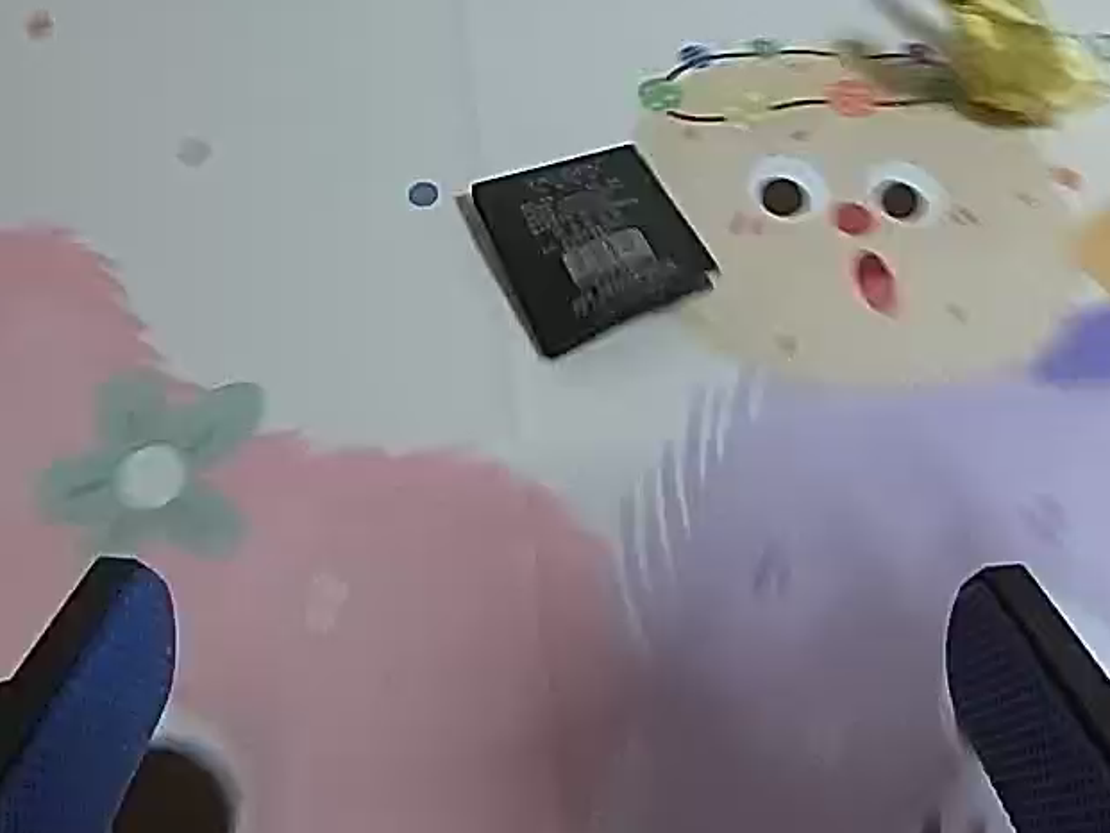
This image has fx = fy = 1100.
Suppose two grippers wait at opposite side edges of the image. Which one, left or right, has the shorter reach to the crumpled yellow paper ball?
right
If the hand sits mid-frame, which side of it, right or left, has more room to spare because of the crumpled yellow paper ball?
left
